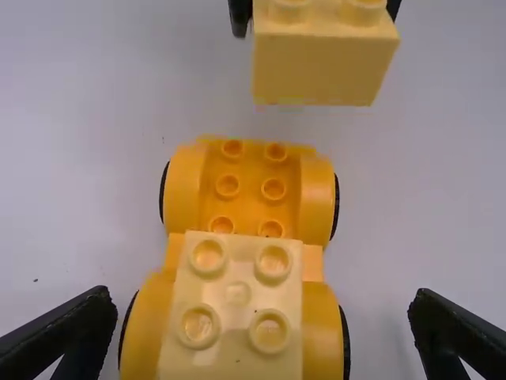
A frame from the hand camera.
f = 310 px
Is the dark wheel near (129, 310) located at the right of the gripper, in this picture?
nope
